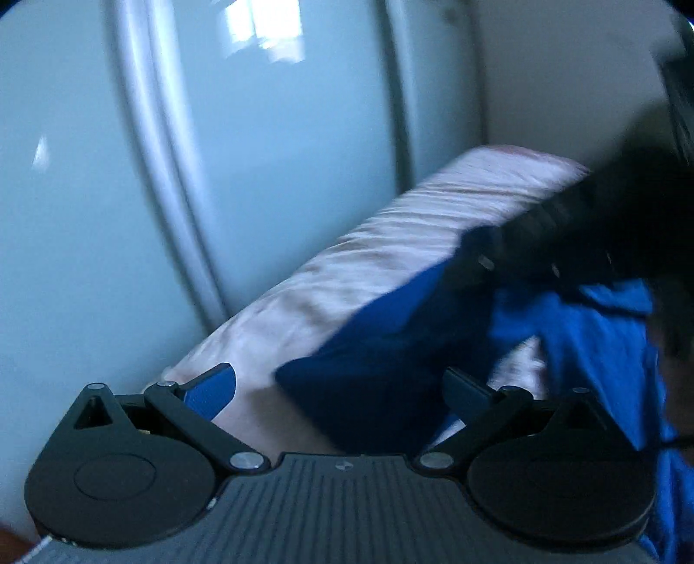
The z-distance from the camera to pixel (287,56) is 57.5 centimeters.
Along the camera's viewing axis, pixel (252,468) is 5.7 centimeters out.
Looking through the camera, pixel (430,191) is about 50.2 centimeters away.
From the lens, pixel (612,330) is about 20.4 centimeters away.
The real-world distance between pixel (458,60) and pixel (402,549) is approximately 157.6 centimeters.
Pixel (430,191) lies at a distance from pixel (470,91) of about 119.3 centimeters.
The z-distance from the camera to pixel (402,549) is 3.8 centimeters.
